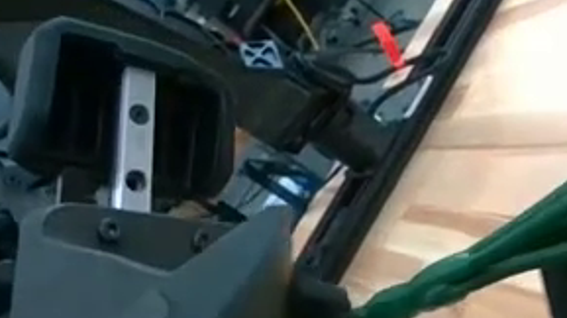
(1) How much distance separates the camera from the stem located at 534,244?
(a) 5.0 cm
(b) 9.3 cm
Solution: (b) 9.3 cm
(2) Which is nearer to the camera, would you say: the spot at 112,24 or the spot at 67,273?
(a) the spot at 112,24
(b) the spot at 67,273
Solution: (b) the spot at 67,273
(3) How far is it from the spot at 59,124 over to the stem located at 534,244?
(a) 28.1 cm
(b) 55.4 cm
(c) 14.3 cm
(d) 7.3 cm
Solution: (c) 14.3 cm
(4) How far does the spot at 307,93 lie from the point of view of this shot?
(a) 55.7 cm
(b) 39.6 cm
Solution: (a) 55.7 cm
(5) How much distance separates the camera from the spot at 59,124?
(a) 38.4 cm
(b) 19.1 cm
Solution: (b) 19.1 cm
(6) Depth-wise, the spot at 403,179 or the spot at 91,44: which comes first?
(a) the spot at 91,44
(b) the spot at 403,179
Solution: (a) the spot at 91,44
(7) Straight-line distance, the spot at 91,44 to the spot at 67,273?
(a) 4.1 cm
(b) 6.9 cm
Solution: (b) 6.9 cm
